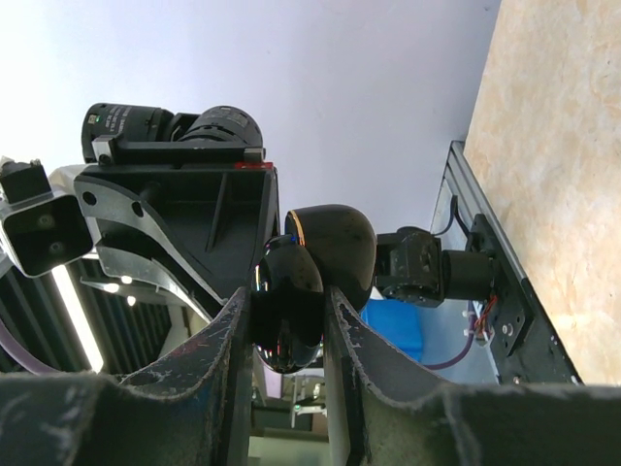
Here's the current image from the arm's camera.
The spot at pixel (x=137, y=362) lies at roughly 165.1 in from the camera.
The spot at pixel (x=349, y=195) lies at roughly 32.5 in from the camera.
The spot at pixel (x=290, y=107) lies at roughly 28.7 in from the camera.
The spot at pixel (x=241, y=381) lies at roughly 3.7 in from the camera.
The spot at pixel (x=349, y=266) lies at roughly 5.5 in from the camera.
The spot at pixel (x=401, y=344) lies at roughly 33.1 in from the camera.
